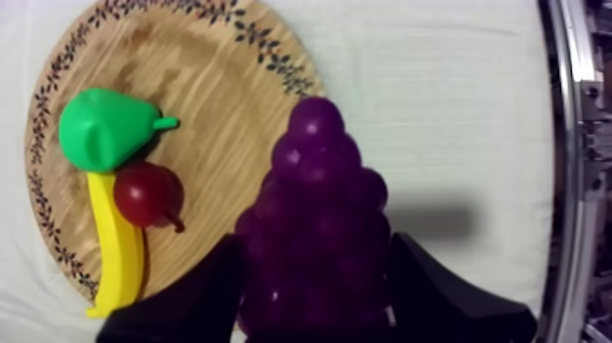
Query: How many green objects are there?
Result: There is one green object.
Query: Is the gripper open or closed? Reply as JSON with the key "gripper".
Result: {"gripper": "closed on an object"}
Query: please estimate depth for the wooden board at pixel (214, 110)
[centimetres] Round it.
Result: 27 cm
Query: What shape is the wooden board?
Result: The wooden board is round.
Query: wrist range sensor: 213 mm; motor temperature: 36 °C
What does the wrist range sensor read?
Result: 213 mm
